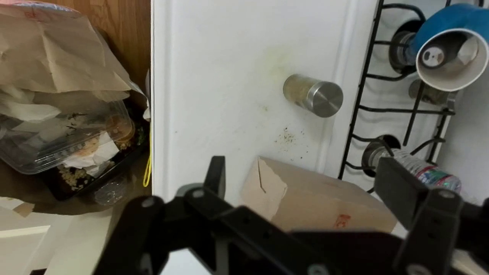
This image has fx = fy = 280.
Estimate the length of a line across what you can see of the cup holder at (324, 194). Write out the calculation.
Real size ≈ 23.6 cm
Edges: (243, 184), (392, 229)
Apparent size = √((392 − 243)² + (229 − 184)²) = 156 px
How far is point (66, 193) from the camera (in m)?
0.545
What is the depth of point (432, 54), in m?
0.422
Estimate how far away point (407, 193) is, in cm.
12.9
